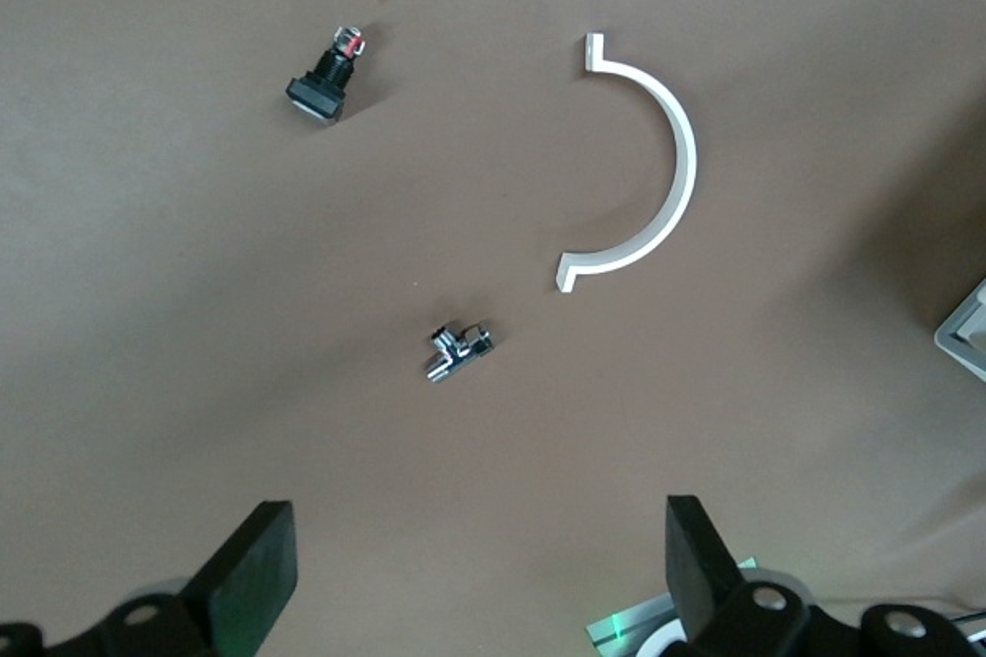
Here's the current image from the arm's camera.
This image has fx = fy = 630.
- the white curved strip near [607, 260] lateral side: Right.
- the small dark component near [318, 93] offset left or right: Left 5 inches.
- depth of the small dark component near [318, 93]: 16 inches.
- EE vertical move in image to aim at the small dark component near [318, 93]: Up.
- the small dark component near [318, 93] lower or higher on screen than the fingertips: Higher.
